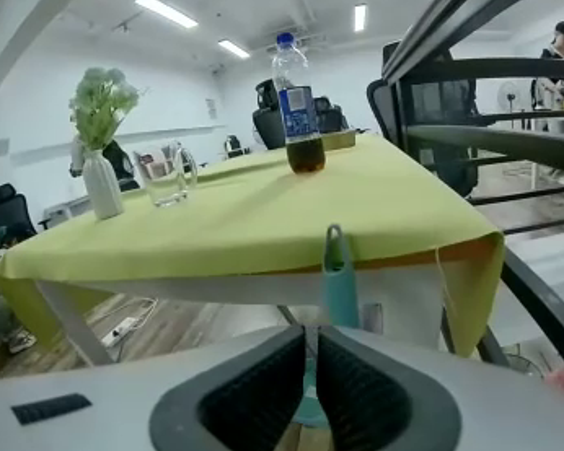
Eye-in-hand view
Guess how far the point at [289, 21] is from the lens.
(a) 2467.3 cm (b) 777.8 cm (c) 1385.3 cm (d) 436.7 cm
(d)
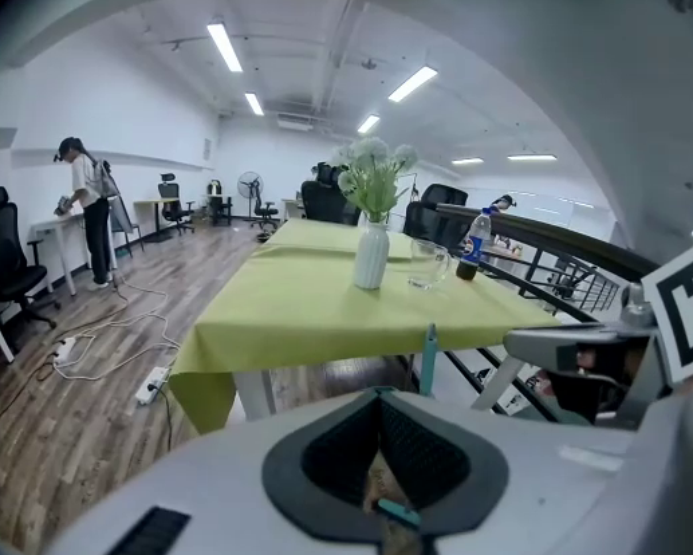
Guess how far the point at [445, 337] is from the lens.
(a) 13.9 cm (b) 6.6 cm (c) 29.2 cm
(c)
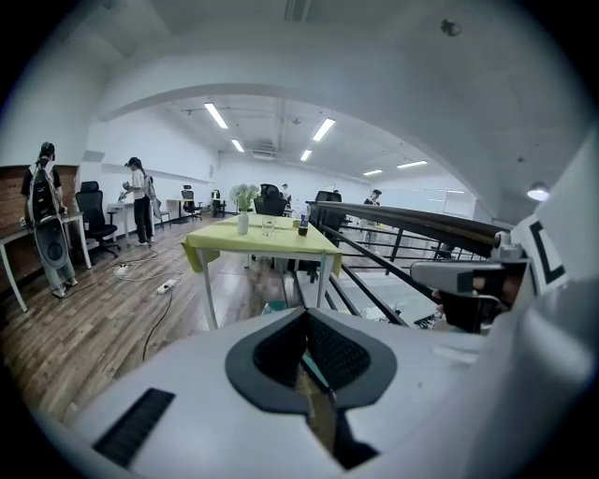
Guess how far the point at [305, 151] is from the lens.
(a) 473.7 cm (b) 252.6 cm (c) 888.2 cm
(a)
